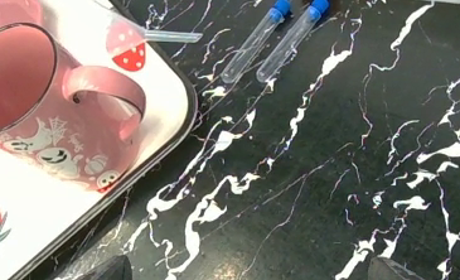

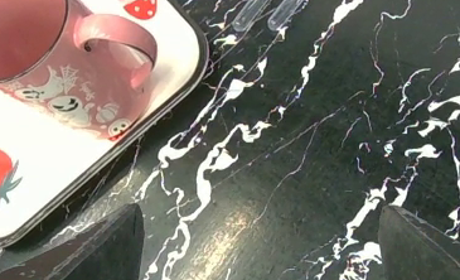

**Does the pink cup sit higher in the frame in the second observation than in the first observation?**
Yes.

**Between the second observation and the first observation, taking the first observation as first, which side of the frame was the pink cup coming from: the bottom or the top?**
The bottom.

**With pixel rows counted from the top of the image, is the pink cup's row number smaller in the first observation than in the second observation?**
No.

